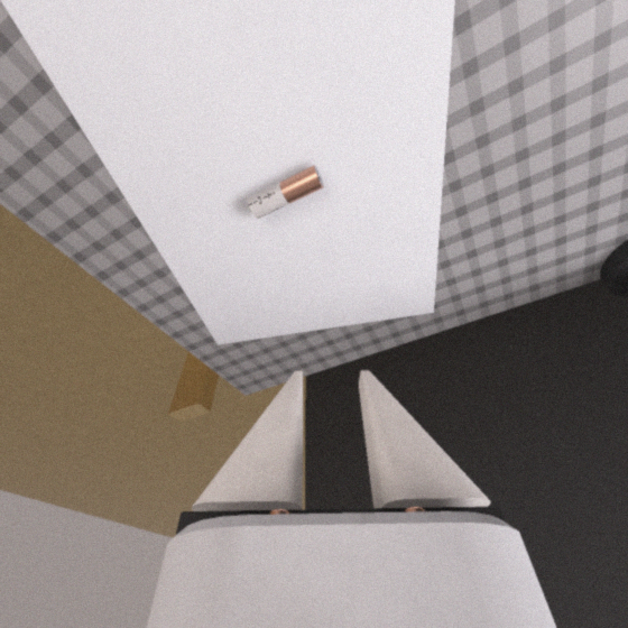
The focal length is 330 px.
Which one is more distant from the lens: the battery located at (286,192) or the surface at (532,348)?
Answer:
the surface at (532,348)
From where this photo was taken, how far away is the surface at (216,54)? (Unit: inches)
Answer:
Somewhere near 10 inches.
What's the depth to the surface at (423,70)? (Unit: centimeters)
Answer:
The camera is 25 centimeters from the surface at (423,70).
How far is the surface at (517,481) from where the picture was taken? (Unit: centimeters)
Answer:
Close to 51 centimeters.
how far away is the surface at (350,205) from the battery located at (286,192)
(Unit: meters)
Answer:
They're about 0.07 meters apart.
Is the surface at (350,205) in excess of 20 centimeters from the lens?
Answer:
yes
